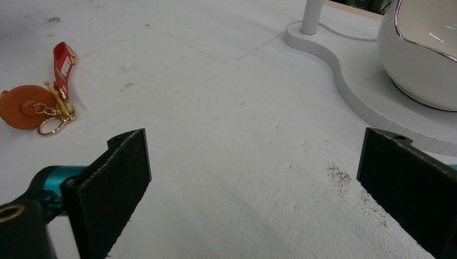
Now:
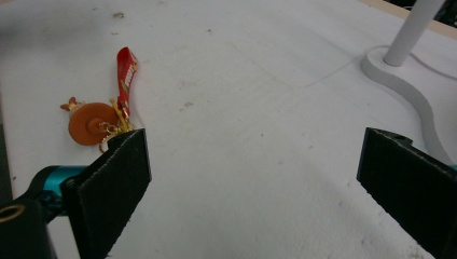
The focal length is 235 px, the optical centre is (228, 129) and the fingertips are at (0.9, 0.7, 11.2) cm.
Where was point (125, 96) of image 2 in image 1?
[63, 82]
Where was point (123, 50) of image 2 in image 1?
[59, 44]
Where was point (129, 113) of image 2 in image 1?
[68, 97]
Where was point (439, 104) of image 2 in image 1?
[344, 57]
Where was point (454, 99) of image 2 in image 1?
[355, 53]
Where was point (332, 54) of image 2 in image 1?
[259, 33]
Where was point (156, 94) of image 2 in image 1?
[96, 80]
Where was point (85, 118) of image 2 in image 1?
[17, 100]
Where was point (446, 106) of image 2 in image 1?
[351, 58]
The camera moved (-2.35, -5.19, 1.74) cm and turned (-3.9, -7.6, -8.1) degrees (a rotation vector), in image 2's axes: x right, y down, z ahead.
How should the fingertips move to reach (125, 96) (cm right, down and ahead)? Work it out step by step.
Match in image 1: (63, 82)
Lens distortion: small
Without the rotation = (63, 82) rotated by (3.9, 7.6, 8.1) degrees = (112, 50)
Parallax in y = 50 - 96 = -46 px
Pixels from centre = 50 - 129 = -79 px
Depth = (focal length * move down - pixels from centre * move ahead) / parallax = (235 * (-5.19) - (-79) * 1.74) / (-46) = (-1219.65 - (-137.46)) / (-46) = -1082.19 / (-46) = 23.5 cm
Right of the camera = (x - centre x) * depth / focal length = (125 - 228) * 23.5 / 235 = -10.3 cm
Down from the camera = (y - centre y) * depth / focal length = (96 - 129) * 23.5 / 235 = -3.3 cm
Offset = (right, down, depth) - fingertips = (-10.3, -3.3, 23.5) - (0.9, 0.7, 11.2) = (-11.2, -4.0, 12.3) cm
Between the fingers? no
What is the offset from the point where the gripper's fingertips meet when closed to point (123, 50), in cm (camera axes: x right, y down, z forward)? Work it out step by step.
Match in image 1: (59, 44)
Lens distortion: small
Without the rotation = (59, 44) rotated by (3.9, 7.6, 8.1) degrees = (112, 13)
Parallax in y = 13 - 50 = -37 px
Pixels from centre = 13 - 129 = -116 px
Depth = (focal length * move down - pixels from centre * move ahead) / parallax = (235 * (-5.19) - (-116) * 1.74) / (-37) = (-1219.65 - (-201.84)) / (-37) = -1017.81 / (-37) = 27.5 cm
Right of the camera = (x - centre x) * depth / focal length = (123 - 228) * 27.5 / 235 = -12.3 cm
Down from the camera = (y - centre y) * depth / focal length = (50 - 129) * 27.5 / 235 = -9.2 cm
Offset = (right, down, depth) - fingertips = (-12.3, -9.2, 27.5) - (0.9, 0.7, 11.2) = (-13.2, -9.9, 16.3) cm
Between the fingers? no
